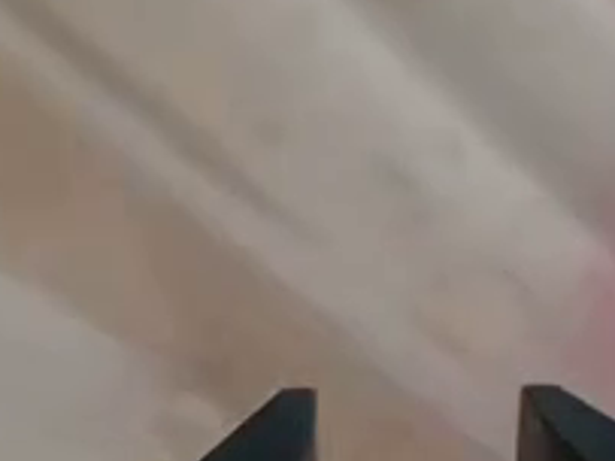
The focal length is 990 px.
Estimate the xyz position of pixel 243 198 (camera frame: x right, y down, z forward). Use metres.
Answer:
(-0.014, -0.007, 0.219)

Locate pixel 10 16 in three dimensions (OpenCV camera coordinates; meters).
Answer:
(-0.058, -0.042, 0.194)

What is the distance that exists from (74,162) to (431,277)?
8.8 cm

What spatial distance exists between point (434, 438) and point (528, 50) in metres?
0.101

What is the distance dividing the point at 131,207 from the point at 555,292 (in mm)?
109

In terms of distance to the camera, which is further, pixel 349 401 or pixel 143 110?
pixel 349 401

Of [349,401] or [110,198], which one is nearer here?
[110,198]

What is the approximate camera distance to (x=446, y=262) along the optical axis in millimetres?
237

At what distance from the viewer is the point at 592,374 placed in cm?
26.0

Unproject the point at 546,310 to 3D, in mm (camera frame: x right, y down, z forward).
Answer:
(61, 21, 249)

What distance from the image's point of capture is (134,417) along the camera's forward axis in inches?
9.06

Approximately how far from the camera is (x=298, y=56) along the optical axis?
0.211m

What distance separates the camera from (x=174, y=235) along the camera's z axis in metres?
0.218

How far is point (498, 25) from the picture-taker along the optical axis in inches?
8.66

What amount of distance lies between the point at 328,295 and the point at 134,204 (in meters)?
0.051

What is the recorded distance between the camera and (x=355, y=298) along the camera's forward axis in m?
0.234

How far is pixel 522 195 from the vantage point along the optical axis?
0.236 meters

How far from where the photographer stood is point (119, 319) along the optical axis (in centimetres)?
22.1

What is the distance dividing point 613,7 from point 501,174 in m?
0.046

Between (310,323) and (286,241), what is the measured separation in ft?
0.072
